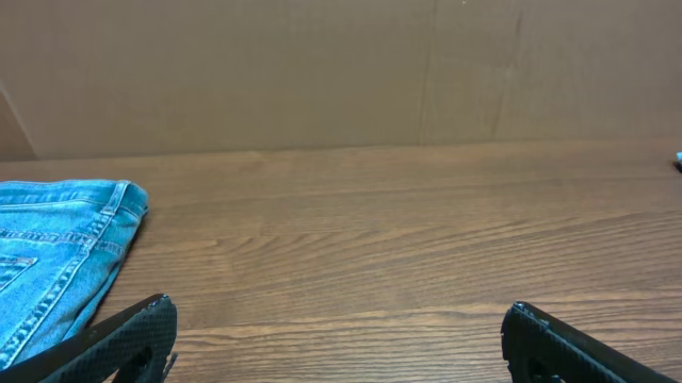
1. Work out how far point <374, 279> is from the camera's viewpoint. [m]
Maybe 0.340 meters.
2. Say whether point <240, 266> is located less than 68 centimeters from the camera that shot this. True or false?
true
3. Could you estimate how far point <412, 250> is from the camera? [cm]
The depth is 37.9 centimeters.
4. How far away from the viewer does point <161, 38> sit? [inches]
It's about 20.0 inches away.
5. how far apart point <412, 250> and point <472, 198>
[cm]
Best guess: 15.0 centimeters.
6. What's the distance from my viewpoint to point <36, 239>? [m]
0.331 meters, roughly.
